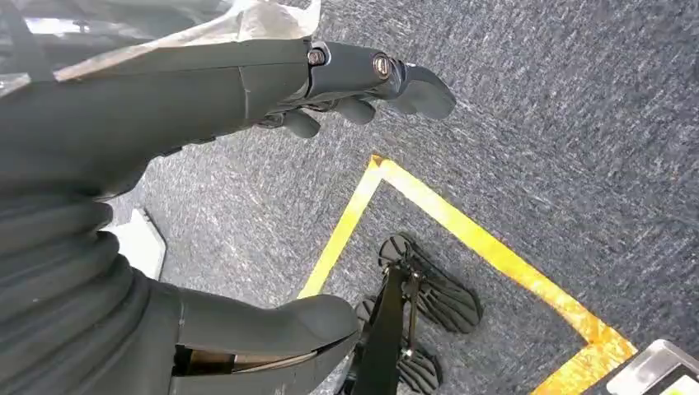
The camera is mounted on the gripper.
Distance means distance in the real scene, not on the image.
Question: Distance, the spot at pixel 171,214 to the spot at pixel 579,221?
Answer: 54.1 inches.

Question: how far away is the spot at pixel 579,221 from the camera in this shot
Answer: 20.0 inches.

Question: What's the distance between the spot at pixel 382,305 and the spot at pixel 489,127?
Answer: 13.0 inches.

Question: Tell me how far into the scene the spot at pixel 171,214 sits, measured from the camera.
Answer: 54.8 inches.

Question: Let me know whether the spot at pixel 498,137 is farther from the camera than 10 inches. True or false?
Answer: True.

